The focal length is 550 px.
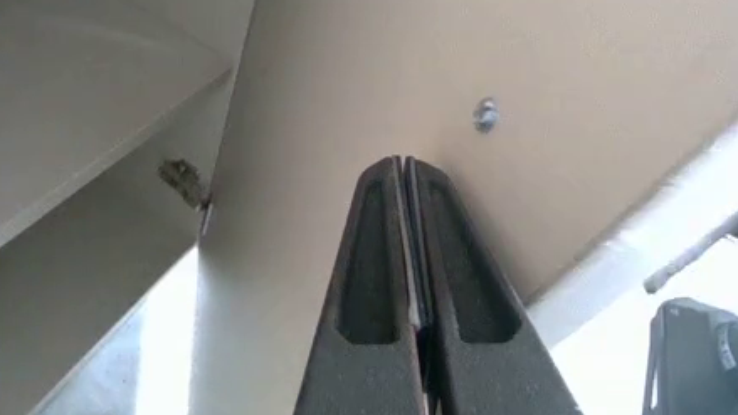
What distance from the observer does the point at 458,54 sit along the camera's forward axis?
141 mm

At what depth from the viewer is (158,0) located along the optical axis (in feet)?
1.571

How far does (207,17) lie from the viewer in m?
0.475

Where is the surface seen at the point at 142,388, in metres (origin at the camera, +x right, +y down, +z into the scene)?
(-0.290, 0.231, 0.689)

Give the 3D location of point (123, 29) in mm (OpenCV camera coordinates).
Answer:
(-210, -152, 461)

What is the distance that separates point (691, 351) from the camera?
1.589 feet

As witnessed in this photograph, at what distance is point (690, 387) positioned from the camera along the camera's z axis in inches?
18.14

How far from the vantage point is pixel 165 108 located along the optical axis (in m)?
0.425

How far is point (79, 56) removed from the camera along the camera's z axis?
0.421 metres

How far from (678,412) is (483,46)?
17.32 inches

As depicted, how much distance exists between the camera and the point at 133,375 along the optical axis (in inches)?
27.41

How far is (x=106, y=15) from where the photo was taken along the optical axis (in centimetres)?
46.4

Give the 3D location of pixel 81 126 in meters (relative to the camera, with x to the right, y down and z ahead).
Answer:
(-0.203, -0.057, 0.380)
